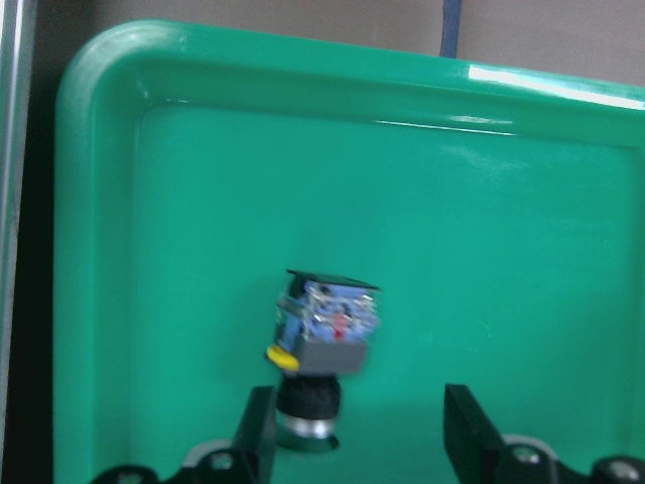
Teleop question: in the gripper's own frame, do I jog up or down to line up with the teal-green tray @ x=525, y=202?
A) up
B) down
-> A
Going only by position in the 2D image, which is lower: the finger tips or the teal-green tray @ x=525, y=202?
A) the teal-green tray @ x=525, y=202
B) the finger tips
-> B
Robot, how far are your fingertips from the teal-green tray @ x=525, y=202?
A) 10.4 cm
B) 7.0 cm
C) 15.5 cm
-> C
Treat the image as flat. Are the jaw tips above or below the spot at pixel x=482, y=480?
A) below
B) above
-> B
